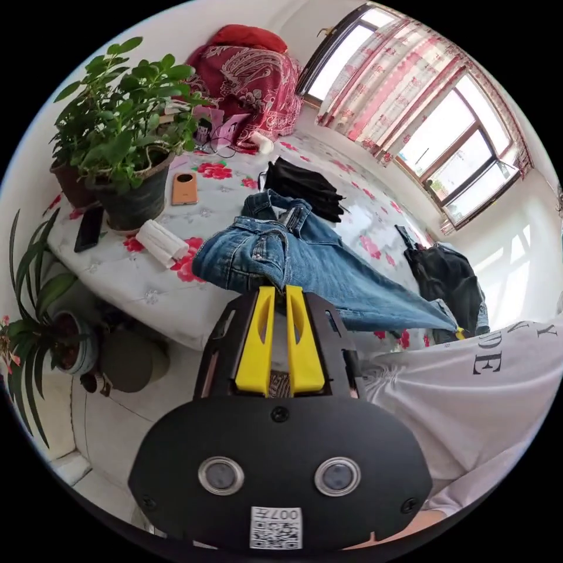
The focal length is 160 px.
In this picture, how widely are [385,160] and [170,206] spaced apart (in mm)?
2269

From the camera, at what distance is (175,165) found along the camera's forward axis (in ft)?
1.68

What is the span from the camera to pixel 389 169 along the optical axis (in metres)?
1.57

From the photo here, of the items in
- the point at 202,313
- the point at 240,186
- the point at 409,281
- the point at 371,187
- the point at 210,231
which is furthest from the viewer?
the point at 371,187

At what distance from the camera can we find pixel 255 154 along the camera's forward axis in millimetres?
816

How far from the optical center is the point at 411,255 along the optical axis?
105.8 centimetres

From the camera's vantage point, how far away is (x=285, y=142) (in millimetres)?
1139

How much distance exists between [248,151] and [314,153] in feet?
2.70

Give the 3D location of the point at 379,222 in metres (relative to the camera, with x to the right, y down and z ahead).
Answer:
(0.728, -0.478, 1.082)

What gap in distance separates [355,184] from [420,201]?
1.49 meters

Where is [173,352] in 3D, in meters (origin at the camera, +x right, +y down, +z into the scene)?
(-0.819, 0.498, 1.012)

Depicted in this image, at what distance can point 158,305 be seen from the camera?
32.1 cm

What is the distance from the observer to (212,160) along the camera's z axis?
63.0 cm

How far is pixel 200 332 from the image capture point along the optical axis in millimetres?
347

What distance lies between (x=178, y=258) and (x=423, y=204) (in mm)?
3021

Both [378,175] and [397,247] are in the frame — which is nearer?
[397,247]

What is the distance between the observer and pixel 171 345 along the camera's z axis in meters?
1.02

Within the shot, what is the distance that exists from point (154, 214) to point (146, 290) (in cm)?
22.7

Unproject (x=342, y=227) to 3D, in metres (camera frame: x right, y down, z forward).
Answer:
(0.306, -0.297, 0.792)

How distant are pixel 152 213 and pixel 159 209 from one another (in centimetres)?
3.4

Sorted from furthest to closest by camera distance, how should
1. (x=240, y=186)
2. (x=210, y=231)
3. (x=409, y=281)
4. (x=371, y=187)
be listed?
(x=371, y=187)
(x=409, y=281)
(x=240, y=186)
(x=210, y=231)

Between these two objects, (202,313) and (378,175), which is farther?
(378,175)

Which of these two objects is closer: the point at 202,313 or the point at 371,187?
the point at 202,313
